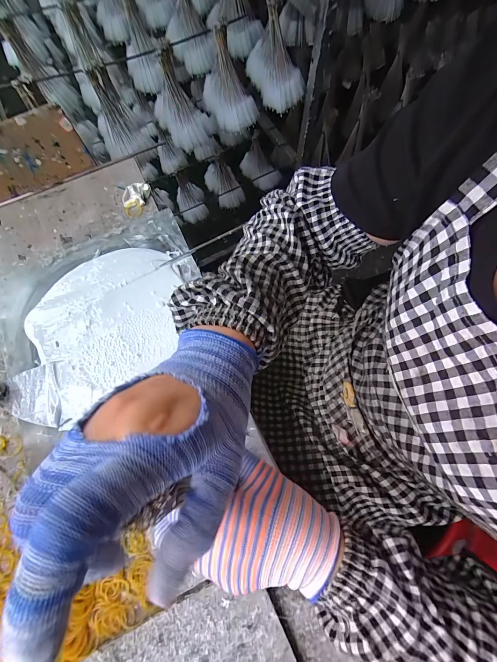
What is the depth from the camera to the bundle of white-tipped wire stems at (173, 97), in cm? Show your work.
Edge pixels: (159, 54), (209, 141)
Actual span across the view ≈ 25.2 cm
Span in the image = sqrt((209 - 159)^2 + (141 - 54)^2) = 100 px
Focal length ≈ 290 px
Depth = focal length * actual span / span in the image = 290 * 25.2 / 100 = 73.1 cm
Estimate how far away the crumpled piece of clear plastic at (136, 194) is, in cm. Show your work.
Edge pixels: (122, 195), (150, 194)
Actual span across the view ≈ 5.2 cm
Span in the image = sqrt((150 - 122)^2 + (195 - 194)^2) = 28 px
Depth = focal length * actual span / span in the image = 290 * 5.2 / 28 = 53.9 cm
